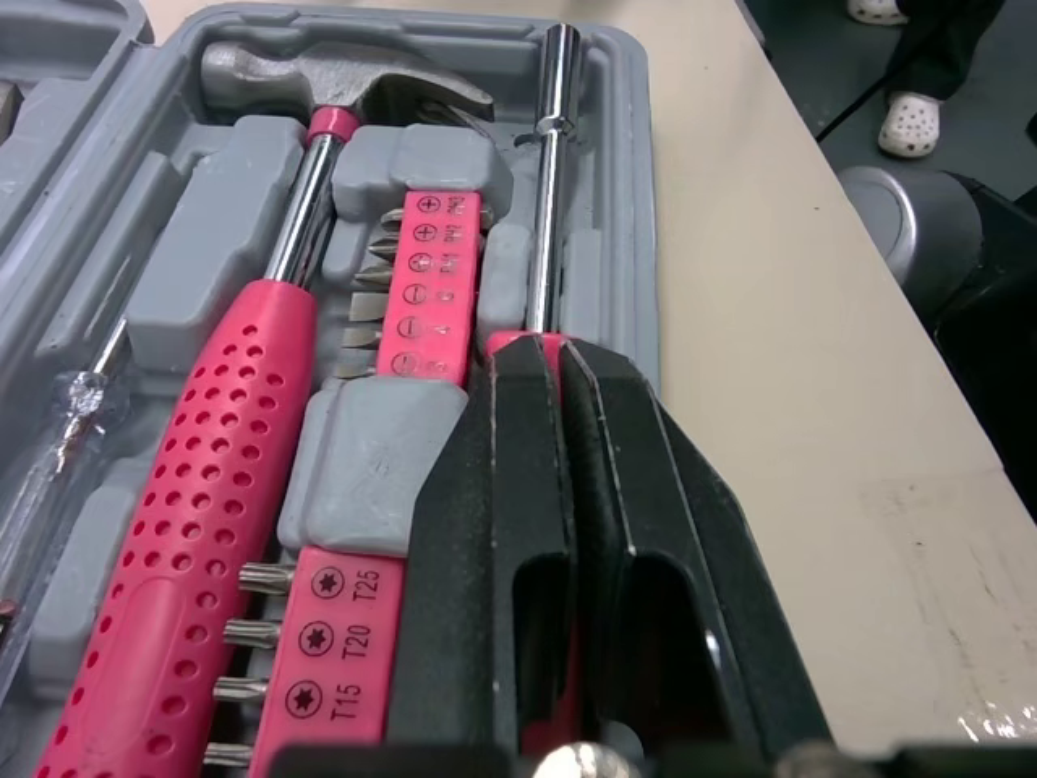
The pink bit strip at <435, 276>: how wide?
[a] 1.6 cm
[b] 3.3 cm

[a]

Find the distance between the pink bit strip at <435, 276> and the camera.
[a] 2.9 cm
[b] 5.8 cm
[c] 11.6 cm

[c]

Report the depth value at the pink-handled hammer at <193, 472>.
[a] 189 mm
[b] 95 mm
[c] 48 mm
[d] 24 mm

[b]

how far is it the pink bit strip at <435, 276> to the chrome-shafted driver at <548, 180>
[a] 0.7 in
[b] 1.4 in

[b]

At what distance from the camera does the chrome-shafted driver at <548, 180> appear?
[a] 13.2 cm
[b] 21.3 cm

[a]

